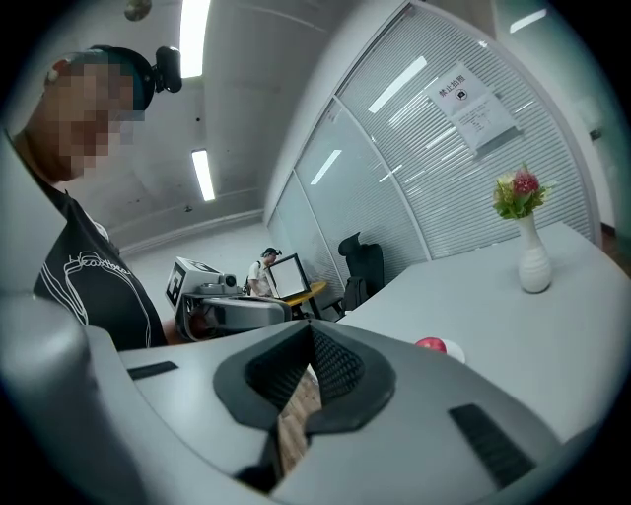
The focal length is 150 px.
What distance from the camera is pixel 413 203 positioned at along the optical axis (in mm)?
906

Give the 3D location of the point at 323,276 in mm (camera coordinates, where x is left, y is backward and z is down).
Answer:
(-143, -2222, 417)

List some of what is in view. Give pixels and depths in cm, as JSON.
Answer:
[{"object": "apple", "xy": [432, 343], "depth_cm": 23.3}]

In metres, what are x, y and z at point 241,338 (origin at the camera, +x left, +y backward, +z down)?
(0.043, -0.074, 0.052)

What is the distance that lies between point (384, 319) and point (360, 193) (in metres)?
1.081

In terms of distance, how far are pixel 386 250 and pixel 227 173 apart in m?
3.656

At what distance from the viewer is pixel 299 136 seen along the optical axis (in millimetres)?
1674

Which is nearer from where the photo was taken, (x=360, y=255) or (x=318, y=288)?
(x=360, y=255)

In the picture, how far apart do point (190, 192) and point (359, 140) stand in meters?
3.854

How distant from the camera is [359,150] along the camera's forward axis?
43.83 inches

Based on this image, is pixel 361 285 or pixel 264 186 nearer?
pixel 361 285

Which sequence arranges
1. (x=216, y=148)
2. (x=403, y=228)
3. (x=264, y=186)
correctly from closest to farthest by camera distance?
1. (x=403, y=228)
2. (x=216, y=148)
3. (x=264, y=186)

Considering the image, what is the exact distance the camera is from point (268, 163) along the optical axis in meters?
2.683

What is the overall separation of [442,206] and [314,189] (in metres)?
1.412

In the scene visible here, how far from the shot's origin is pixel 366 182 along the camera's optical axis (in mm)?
1179

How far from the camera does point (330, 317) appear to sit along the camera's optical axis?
7.653ft

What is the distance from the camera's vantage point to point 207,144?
2.085 m

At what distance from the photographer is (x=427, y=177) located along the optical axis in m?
0.770
